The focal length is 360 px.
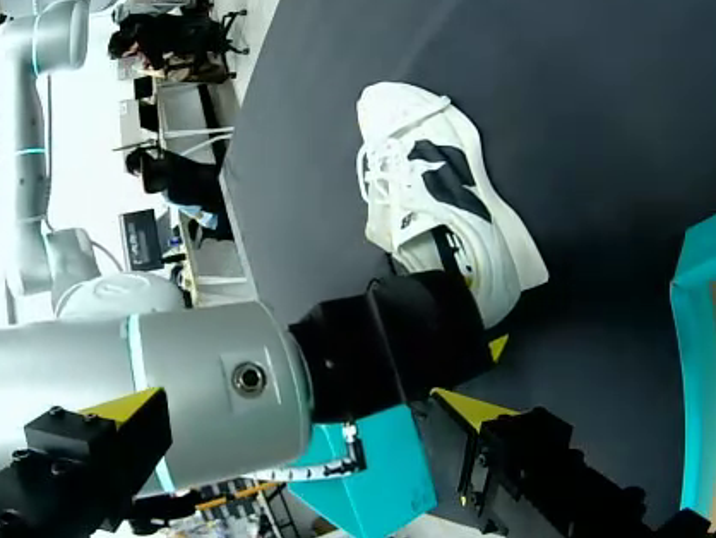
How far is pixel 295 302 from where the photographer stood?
815 millimetres

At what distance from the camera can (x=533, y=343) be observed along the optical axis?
0.329m

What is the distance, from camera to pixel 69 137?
277.2 cm

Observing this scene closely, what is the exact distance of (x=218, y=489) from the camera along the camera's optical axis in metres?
2.232

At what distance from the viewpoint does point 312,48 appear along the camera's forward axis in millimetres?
523

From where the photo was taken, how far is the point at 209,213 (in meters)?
2.342

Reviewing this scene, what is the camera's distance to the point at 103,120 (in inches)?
119.14

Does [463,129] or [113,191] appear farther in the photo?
[113,191]

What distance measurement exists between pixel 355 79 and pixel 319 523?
363.0 cm

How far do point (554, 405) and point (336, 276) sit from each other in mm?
418

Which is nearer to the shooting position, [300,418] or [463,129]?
[300,418]

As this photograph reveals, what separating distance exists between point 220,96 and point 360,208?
3.804 m

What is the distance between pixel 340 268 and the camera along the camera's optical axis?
2.020ft

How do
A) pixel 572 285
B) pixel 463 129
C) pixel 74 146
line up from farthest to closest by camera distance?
pixel 74 146 → pixel 463 129 → pixel 572 285

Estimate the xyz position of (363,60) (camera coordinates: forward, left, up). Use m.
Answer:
(0.435, -0.018, 0.281)

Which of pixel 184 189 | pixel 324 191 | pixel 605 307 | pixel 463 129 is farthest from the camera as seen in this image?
pixel 184 189

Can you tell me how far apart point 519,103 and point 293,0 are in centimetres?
48.9

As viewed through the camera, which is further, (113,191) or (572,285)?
(113,191)

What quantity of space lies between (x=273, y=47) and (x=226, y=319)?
0.680 m

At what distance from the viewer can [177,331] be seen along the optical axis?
0.489 feet

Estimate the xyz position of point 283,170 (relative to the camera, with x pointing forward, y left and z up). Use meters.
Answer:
(0.722, 0.152, 0.205)

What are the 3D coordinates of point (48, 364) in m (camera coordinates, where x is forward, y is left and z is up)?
(0.111, 0.132, -0.044)

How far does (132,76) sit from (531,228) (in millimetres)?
4672
